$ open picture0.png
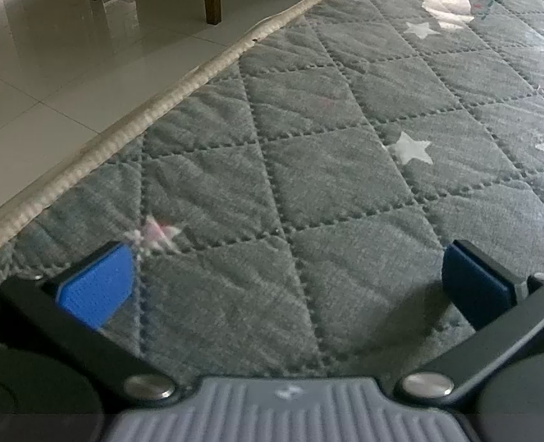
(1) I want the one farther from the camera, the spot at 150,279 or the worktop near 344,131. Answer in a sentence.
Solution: The worktop near 344,131 is further.
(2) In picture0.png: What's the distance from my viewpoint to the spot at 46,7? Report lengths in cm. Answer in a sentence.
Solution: Its depth is about 192.2cm.
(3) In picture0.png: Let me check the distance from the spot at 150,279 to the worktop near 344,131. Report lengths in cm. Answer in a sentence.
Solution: It's about 11.0cm.
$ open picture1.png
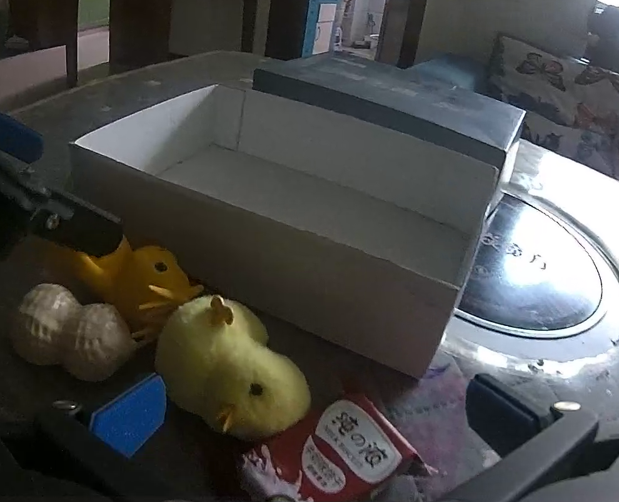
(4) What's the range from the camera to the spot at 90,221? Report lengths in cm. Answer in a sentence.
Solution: Its depth is about 16.1cm.
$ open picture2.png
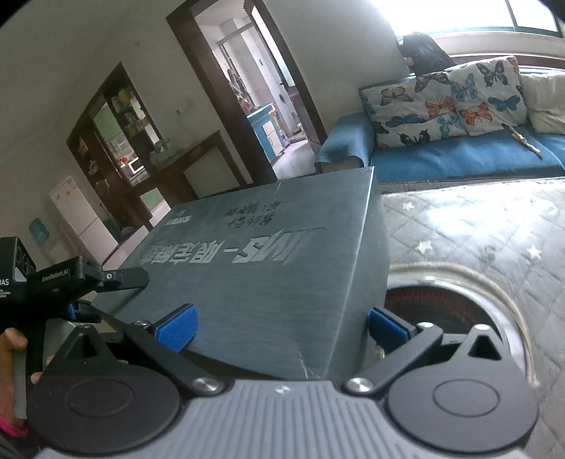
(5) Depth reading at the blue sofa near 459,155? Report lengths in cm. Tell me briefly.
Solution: 106.7cm.
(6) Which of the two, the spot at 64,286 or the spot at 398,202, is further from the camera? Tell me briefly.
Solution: The spot at 398,202.
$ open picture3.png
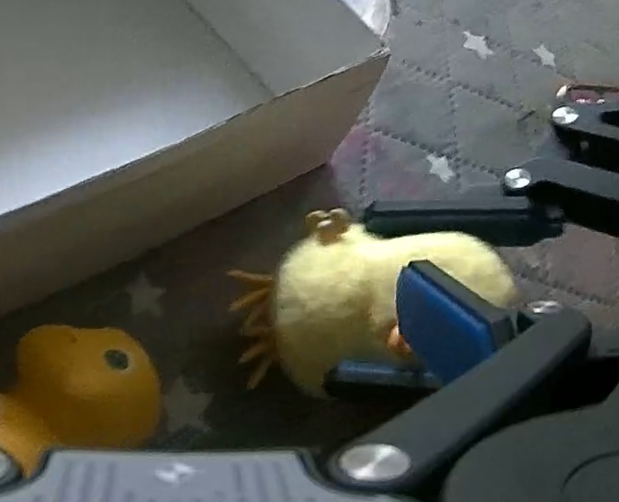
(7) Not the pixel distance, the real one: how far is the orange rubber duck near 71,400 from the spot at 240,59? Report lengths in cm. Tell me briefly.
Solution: roughly 19.5cm
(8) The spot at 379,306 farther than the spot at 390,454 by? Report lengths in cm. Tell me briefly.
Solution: Looks like 11.7cm.
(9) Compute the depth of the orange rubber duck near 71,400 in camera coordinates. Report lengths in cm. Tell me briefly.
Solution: 16.5cm or so.
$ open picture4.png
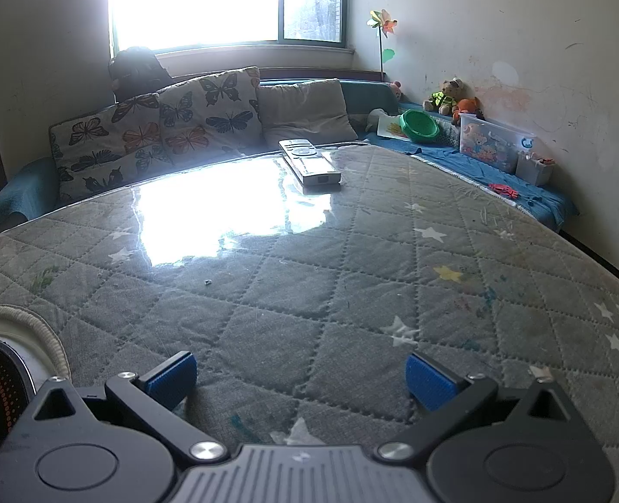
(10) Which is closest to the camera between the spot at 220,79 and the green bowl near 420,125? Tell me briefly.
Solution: Closer: the spot at 220,79
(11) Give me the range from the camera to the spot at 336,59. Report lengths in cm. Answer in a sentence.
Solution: It's roughly 252.6cm from the lens.
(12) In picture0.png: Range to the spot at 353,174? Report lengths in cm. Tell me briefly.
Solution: 19.5cm from the camera.
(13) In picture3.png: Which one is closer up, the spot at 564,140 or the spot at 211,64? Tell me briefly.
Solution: The spot at 564,140, it seems.
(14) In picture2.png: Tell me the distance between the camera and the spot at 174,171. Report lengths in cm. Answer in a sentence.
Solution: The depth is 180.0cm.
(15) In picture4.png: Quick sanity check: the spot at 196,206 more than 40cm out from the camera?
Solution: No
